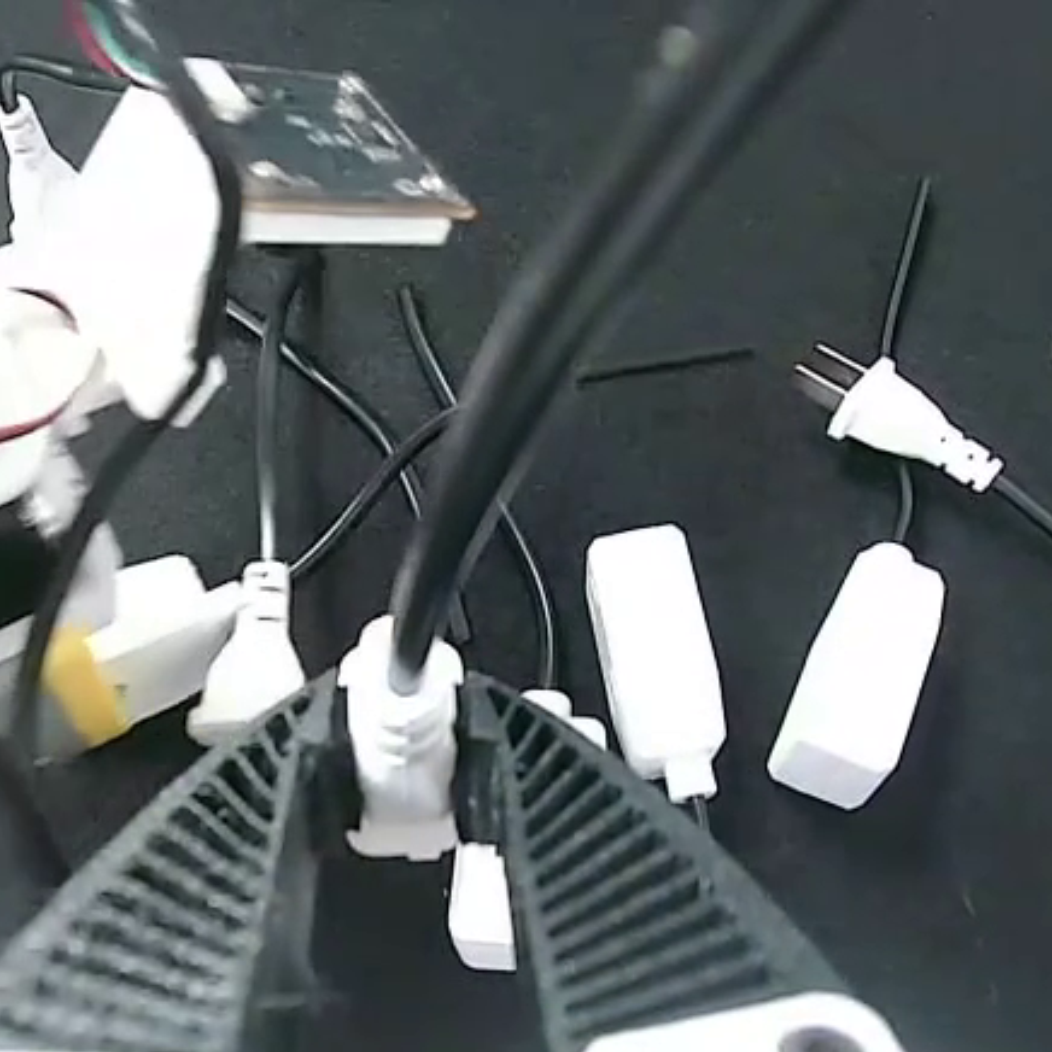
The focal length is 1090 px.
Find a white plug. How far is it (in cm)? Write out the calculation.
Position in the image: (843, 734)
Endpoints: (819, 797), (911, 556)
Span in the image = √((911 - 819)² + (797 - 556)²) = 258 px
True span ≈ 5.5 cm
Depth = focal length · true span / span in the image = 1090 · 5.5 / 258 = 23.2 cm
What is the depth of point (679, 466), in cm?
27.3
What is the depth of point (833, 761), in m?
0.215
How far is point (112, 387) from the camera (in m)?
0.167
